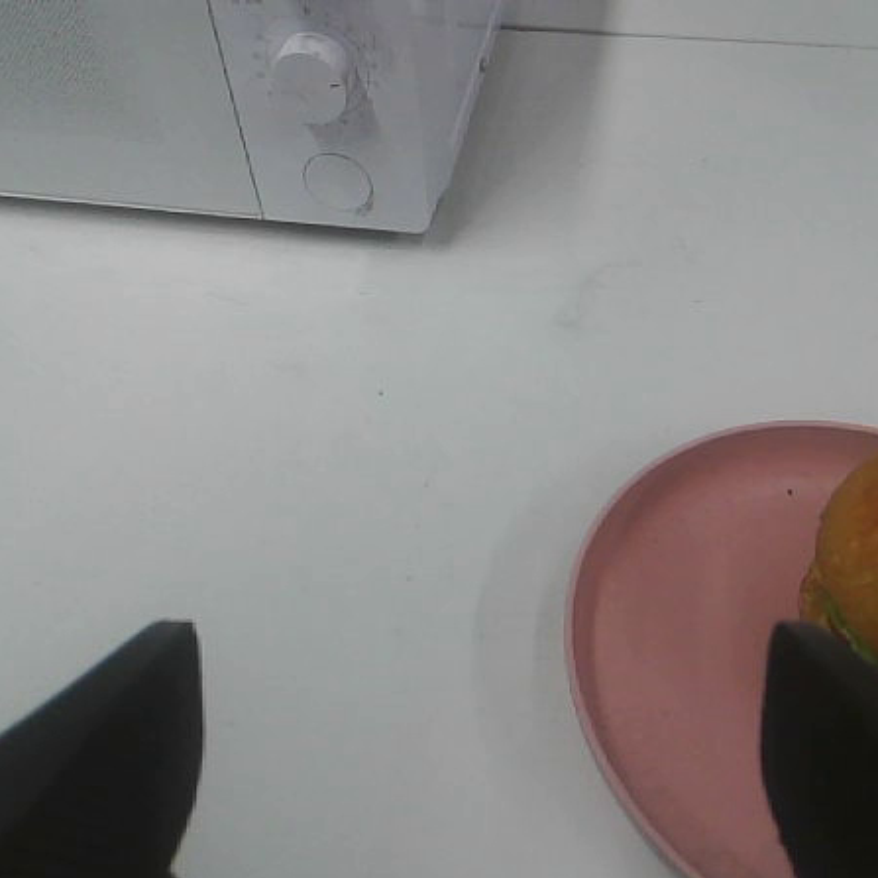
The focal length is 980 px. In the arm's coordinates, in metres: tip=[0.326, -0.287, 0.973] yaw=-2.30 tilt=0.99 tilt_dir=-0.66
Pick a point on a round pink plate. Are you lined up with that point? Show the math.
Round pink plate: pixel (702, 611)
Going straight down, the gripper lands: below the image
Offset right in the image ≈ 0.070 m
Offset up in the image ≈ 0.126 m
Image right, in the arm's axes = (cos(yaw), sin(yaw)) = (cos(-2.30), sin(-2.30)) = (-0.666, -0.746)
Image up, in the arm's axes = (-sin(yaw), cos(yaw)) = (0.746, -0.666)
Move = offset right × image right + offset up × image up = 0.070 × (-0.666, -0.746) + 0.126 × (0.746, -0.666) = (0.047, -0.136) m
Target = tip + move = (0.326, -0.287) + (0.047, -0.136) = (0.373, -0.423) m
Distance to move = √(0.047² + (-0.136)²) = 0.144 m
Lined up (within 0.02 m)? 0.144 ≥ 0.02, so no
